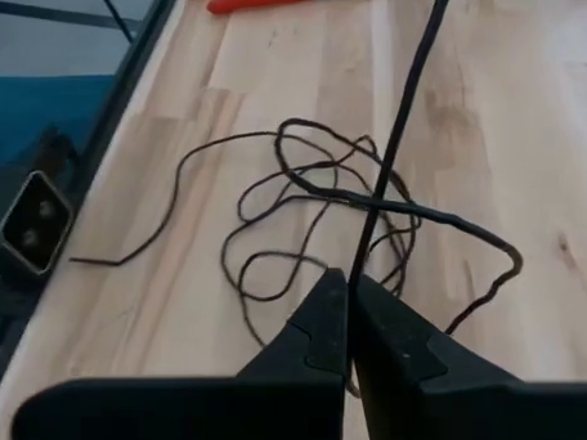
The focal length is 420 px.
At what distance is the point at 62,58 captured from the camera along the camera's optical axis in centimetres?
145.4

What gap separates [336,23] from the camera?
383 mm

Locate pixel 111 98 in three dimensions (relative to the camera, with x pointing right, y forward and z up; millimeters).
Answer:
(-135, 313, 91)

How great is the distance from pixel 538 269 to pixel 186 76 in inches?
11.44

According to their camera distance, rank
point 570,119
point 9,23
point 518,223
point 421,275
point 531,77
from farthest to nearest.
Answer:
point 9,23
point 531,77
point 570,119
point 518,223
point 421,275

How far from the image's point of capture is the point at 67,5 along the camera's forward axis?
160.7 centimetres

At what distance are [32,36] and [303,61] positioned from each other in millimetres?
1572

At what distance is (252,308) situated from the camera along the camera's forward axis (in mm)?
234

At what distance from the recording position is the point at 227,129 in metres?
0.305

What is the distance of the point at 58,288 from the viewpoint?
23.4 cm

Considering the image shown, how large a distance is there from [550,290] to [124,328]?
0.251 meters

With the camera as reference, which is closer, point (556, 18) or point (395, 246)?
point (395, 246)

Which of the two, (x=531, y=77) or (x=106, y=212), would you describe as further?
(x=531, y=77)

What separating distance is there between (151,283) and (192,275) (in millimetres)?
23

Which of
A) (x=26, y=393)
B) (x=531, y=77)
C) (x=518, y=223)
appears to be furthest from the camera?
(x=531, y=77)

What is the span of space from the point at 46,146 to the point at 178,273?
0.105m

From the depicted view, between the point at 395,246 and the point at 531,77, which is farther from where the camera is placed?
the point at 531,77

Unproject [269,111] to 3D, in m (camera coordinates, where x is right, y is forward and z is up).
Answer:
(-0.018, 0.317, 0.083)

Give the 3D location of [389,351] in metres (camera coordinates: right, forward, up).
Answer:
(0.016, 0.069, -0.022)

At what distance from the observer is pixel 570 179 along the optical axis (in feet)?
0.981

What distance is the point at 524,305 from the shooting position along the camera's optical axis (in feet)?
0.799

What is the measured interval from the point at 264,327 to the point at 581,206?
237 millimetres

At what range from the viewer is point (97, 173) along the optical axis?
277mm
